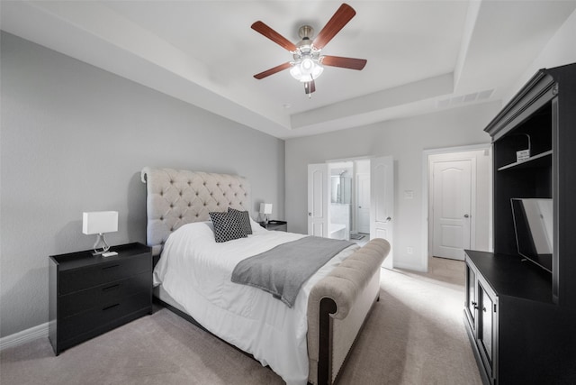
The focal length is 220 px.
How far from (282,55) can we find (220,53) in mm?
703

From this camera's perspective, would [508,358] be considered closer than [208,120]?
Yes

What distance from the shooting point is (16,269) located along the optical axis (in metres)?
1.87

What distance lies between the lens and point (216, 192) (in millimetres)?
3283

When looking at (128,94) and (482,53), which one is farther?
(128,94)

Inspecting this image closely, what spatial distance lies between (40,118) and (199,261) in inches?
76.0

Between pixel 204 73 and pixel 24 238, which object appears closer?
pixel 24 238

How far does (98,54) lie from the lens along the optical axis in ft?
6.89

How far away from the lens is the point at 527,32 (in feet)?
5.78

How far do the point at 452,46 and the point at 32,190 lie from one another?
4324mm

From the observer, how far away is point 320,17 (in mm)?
1963

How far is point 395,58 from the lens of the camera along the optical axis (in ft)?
8.35

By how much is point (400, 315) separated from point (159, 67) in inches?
145

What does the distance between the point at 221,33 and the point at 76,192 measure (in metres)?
2.16

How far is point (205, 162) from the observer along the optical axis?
3416 millimetres

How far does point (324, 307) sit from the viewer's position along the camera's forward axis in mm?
1334

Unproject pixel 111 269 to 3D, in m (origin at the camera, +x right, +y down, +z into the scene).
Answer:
(-1.65, 0.72, 2.04)

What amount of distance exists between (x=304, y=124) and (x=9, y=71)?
3568 millimetres

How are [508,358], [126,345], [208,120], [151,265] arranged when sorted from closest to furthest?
[508,358] < [126,345] < [151,265] < [208,120]

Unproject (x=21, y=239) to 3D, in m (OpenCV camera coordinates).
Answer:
(-2.31, 0.40, 1.88)

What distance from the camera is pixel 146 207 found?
2688 mm

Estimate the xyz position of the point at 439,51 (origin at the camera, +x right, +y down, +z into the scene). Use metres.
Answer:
(1.69, -1.56, 2.42)

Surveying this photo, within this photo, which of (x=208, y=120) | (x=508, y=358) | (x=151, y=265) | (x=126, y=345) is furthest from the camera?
(x=208, y=120)
